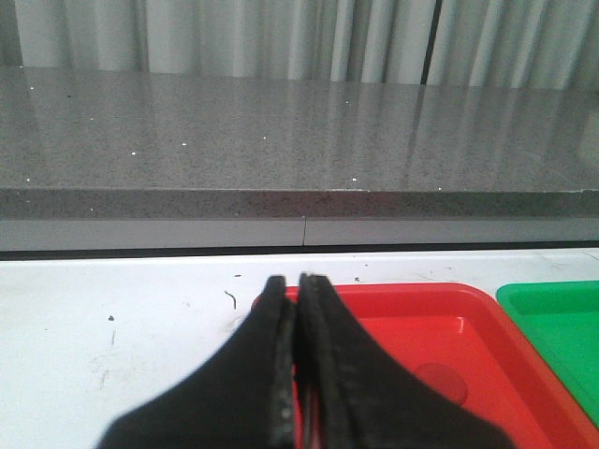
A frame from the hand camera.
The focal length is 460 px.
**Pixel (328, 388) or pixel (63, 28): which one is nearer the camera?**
pixel (328, 388)

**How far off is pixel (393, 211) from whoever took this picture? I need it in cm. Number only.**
60.8

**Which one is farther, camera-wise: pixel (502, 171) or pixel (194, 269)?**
pixel (502, 171)

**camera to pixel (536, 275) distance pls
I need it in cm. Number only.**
61.0

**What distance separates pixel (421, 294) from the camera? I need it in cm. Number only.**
50.8

